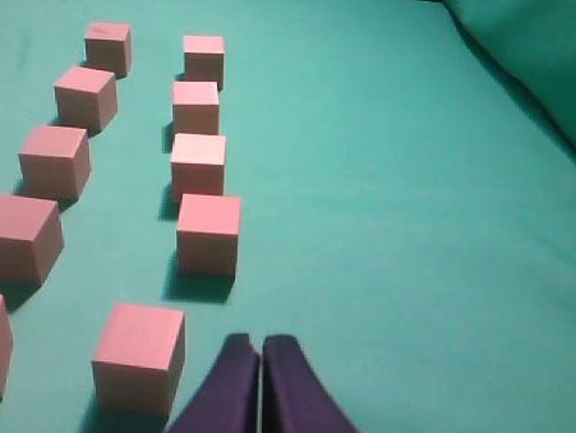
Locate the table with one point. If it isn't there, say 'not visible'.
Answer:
[386, 226]
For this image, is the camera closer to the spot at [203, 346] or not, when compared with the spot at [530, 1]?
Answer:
yes
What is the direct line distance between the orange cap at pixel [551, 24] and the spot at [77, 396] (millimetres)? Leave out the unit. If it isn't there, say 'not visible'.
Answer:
not visible
